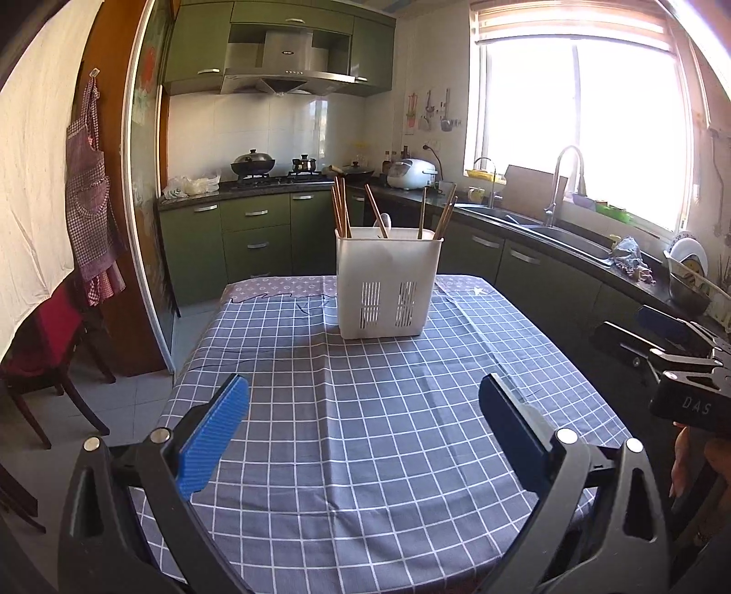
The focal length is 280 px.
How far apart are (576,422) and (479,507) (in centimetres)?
19.3

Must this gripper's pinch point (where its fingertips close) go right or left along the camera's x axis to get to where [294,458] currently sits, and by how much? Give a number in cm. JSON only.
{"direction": "left", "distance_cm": 6.8}

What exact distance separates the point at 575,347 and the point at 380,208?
125.6 centimetres

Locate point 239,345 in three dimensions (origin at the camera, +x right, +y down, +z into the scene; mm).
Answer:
(-188, 70, 395)

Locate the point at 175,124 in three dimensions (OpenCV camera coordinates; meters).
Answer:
(-1.421, -1.319, 1.461)

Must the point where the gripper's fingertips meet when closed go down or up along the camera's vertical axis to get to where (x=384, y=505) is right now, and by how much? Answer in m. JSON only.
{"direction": "down", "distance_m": 0.149}

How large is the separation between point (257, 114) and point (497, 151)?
5.913 feet

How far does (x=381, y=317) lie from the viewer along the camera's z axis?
0.414 metres

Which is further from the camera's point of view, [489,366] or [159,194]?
[159,194]

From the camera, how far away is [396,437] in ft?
0.895

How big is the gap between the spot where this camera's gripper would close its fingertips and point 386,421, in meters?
0.194

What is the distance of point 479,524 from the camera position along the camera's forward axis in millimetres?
176

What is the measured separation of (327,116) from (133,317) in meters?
2.132

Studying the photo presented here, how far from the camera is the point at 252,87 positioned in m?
1.543

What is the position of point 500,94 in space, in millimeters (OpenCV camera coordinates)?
(891, -1331, 1306)

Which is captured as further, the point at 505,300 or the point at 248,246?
the point at 248,246

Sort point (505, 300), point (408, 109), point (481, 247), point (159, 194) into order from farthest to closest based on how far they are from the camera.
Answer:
point (408, 109) > point (159, 194) > point (481, 247) > point (505, 300)

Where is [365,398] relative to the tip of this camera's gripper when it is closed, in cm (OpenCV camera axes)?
(0.3, 8.3, 19.2)

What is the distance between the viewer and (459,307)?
52.9 centimetres

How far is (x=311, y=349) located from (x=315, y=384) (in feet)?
0.238

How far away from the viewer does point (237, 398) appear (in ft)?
0.327

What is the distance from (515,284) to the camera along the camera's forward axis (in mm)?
936

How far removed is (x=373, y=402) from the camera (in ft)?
1.041

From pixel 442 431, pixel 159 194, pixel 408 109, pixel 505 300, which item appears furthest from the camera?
pixel 408 109

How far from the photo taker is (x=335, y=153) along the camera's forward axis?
2.248 meters

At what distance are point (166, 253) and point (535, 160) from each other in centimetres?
231.1

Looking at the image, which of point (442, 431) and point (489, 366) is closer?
point (442, 431)
